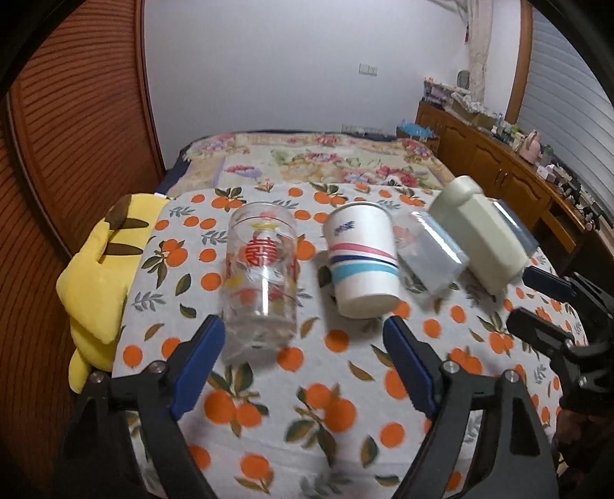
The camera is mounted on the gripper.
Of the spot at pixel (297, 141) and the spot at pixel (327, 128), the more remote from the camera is the spot at pixel (327, 128).
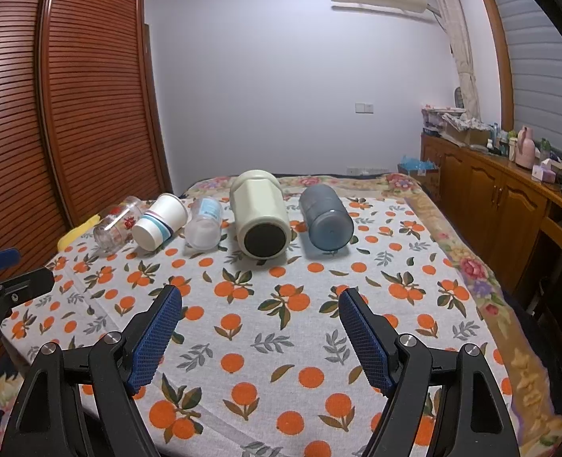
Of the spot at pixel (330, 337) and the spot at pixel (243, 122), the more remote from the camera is the spot at pixel (243, 122).
